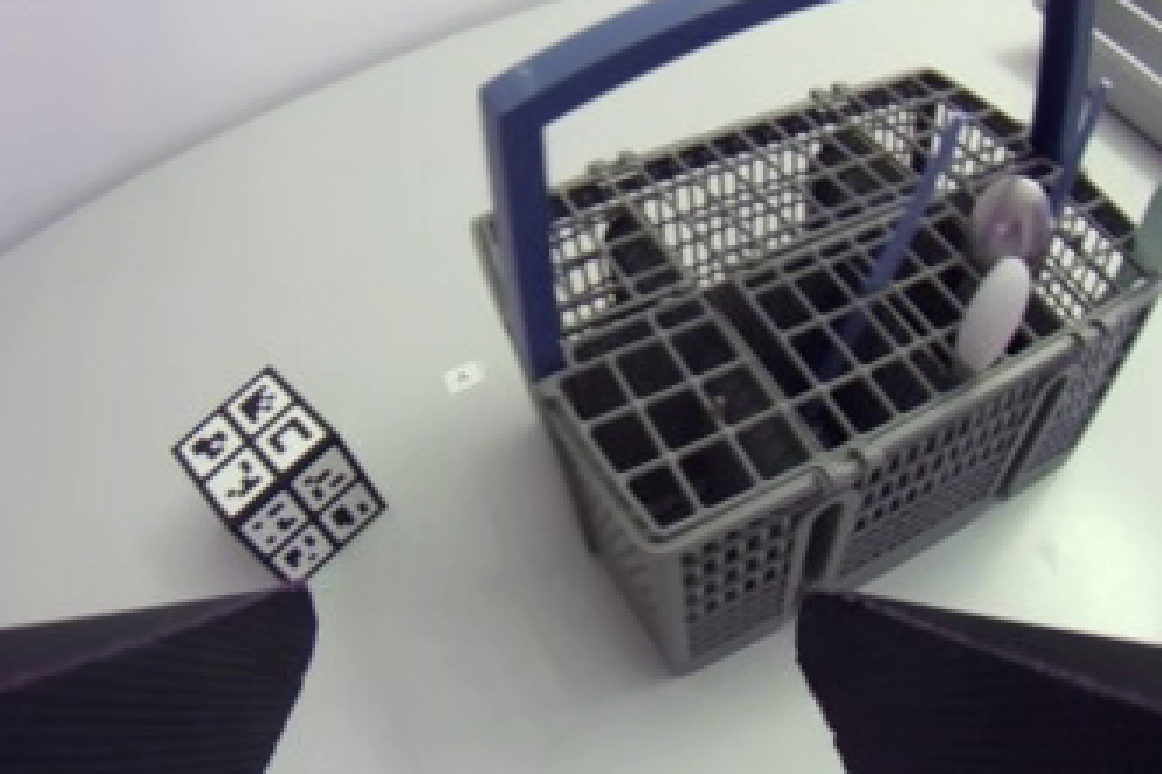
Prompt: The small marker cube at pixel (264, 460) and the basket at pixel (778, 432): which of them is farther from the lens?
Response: small marker cube

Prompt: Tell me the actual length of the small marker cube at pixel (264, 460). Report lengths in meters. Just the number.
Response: 0.082

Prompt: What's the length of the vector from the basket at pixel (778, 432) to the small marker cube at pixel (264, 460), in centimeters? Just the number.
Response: 20.5

